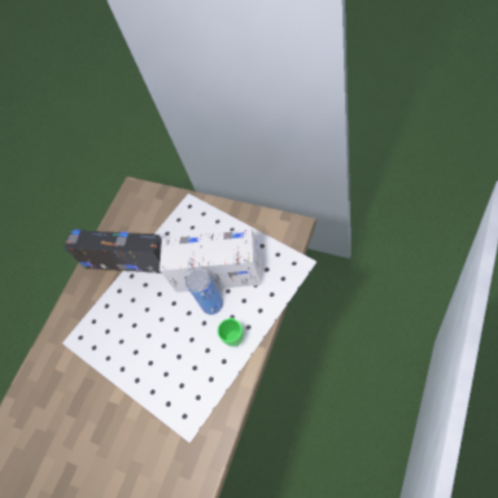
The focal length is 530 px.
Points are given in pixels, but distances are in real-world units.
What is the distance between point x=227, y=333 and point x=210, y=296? 4in
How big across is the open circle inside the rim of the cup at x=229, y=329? 2in
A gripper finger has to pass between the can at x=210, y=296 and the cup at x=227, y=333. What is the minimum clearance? 2in
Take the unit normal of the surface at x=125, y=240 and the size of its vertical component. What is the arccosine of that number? 0 degrees
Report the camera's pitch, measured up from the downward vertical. 31 degrees
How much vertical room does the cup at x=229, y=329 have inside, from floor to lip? 2in
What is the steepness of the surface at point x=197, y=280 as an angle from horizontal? 1 degree
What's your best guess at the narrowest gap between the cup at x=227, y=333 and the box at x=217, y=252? 4in
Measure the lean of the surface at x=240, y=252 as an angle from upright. 90 degrees
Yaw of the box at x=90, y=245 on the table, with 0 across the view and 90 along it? 9 degrees
